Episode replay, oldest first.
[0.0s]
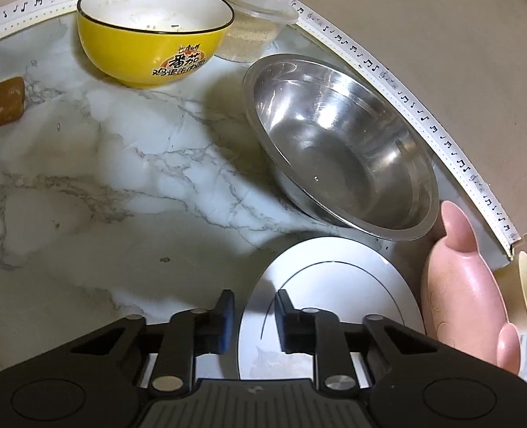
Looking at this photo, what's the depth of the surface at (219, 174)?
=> 0.215 m
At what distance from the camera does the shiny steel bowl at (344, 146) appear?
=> 0.293 m
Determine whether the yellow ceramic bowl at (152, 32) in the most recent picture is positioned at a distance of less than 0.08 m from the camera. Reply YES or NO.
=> NO
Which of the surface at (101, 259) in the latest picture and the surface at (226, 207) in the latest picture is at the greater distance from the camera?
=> The surface at (226, 207) in the latest picture
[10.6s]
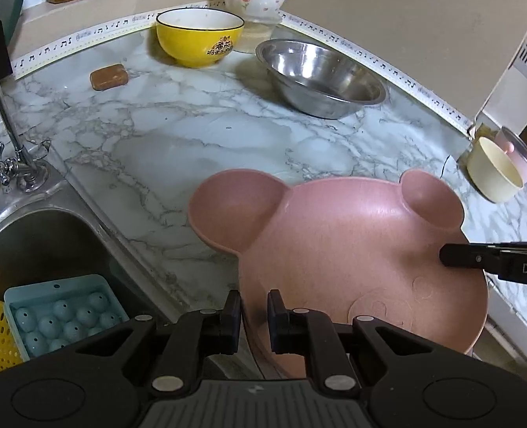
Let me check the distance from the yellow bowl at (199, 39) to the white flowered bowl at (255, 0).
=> 0.135 m
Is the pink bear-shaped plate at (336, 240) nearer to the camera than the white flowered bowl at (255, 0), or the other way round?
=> The pink bear-shaped plate
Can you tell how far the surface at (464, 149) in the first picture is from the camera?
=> 0.271 m
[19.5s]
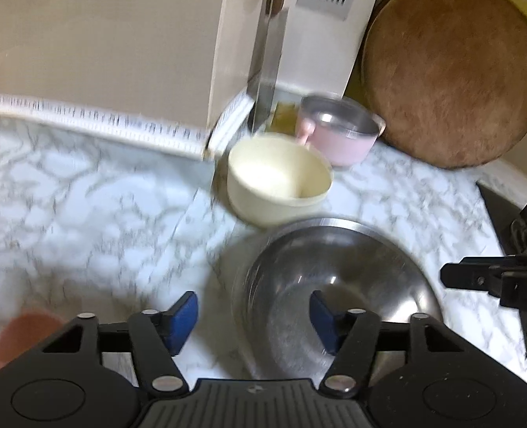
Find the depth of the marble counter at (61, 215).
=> 0.278 m
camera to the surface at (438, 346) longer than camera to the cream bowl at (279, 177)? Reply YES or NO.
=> NO
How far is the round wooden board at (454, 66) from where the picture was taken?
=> 0.373 m
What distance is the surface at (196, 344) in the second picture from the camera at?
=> 0.075 m
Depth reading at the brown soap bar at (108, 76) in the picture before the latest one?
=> 0.335 m
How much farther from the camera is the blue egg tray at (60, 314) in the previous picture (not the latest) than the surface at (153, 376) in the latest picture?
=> 0.193 m
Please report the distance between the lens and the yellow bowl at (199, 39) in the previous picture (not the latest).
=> 0.338 m
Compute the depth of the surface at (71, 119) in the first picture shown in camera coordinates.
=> 0.186 m
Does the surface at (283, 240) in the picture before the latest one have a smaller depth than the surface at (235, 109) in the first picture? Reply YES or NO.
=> YES
